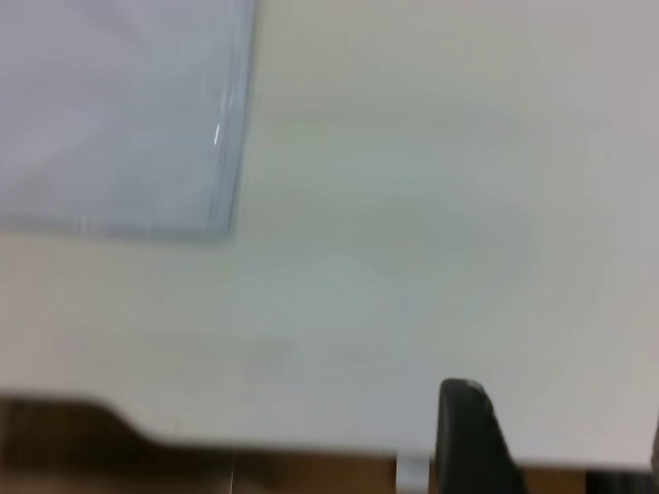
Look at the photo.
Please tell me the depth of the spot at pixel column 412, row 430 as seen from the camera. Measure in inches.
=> Around 18 in
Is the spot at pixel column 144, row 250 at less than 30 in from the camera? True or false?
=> True
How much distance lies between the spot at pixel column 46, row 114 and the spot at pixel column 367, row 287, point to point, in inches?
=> Around 12 in
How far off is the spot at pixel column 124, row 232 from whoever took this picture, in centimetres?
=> Around 49 cm
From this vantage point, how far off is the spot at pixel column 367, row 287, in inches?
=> Around 19 in
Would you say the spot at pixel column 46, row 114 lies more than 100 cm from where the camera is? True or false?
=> False
